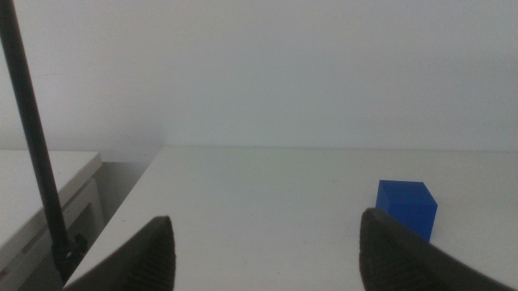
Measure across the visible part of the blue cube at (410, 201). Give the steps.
Actual size ≈ 7.0 cm
Edge pixels: (380, 181), (435, 218)
Size in the image = √((435 − 380)² + (218 − 181)²) = 66 px
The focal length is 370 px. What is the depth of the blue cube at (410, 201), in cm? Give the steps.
Distance from the camera = focal length × actual size / size in the image = 370 × 7.0 / 66 = 39.2 cm
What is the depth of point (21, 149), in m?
0.704
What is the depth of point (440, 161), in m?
0.613
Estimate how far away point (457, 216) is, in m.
0.465
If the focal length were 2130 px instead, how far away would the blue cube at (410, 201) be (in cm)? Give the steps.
Distance from the camera = focal length × actual size / size in the image = 2130 × 7.0 / 66 = 225.9 cm
